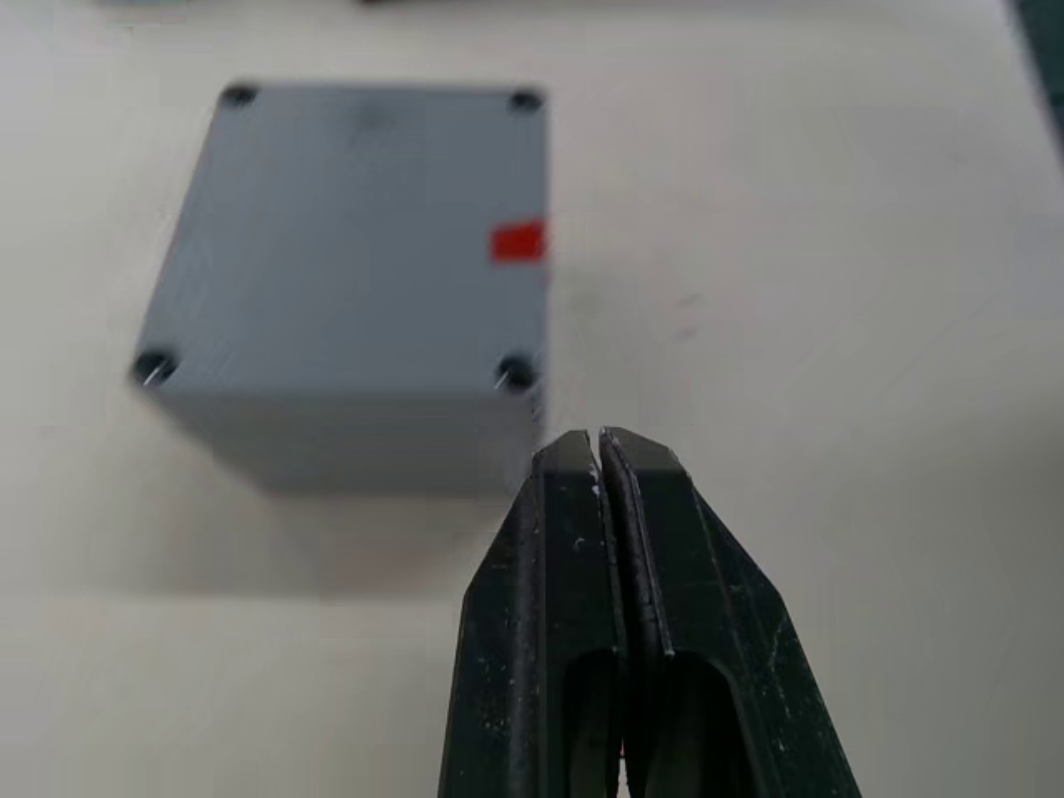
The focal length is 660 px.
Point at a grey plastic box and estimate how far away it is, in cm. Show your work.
Pixel: (344, 331)
Edges: (158, 284), (546, 292)
Size in the image = sqrt((546 - 158)**2 + (292 - 284)**2) = 388 px
True size ~ 7.1 cm
Distance from the camera = focal length * true size / size in the image = 660 * 7.1 / 388 = 12.1 cm
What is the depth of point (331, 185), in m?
0.131
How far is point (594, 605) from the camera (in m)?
0.061
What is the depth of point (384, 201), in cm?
12.9
